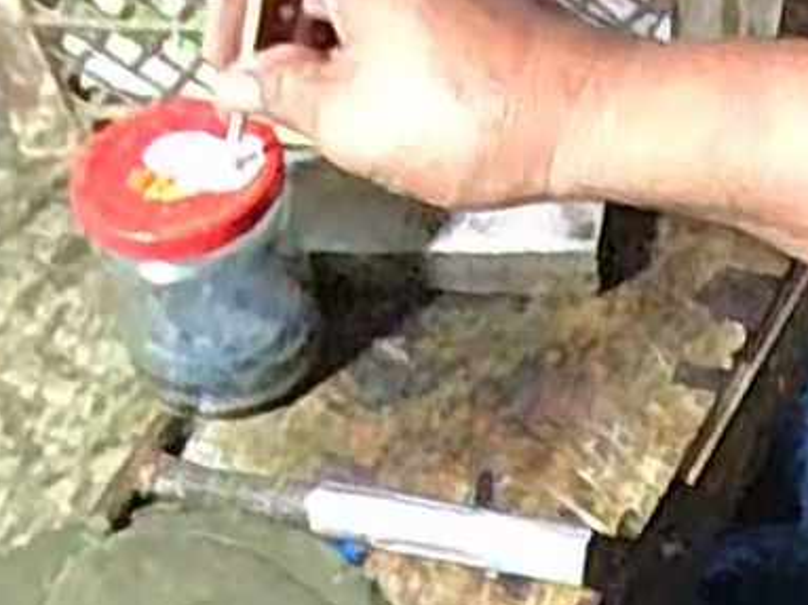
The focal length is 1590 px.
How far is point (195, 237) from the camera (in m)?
0.505
